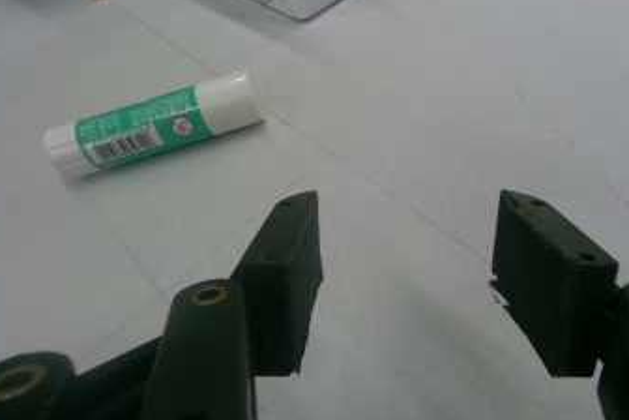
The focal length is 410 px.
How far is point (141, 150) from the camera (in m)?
0.190
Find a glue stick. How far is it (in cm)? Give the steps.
Location: (100, 141)
Endpoints: (50, 157), (253, 95)
Span in pixels = √((253 - 50)² + (157 - 95)²) = 212 px
True span ≈ 9.4 cm
Distance from the camera = focal length × true span / span in pixels = 410 × 9.4 / 212 = 18.2 cm
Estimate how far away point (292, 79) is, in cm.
22.6
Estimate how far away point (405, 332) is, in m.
0.141
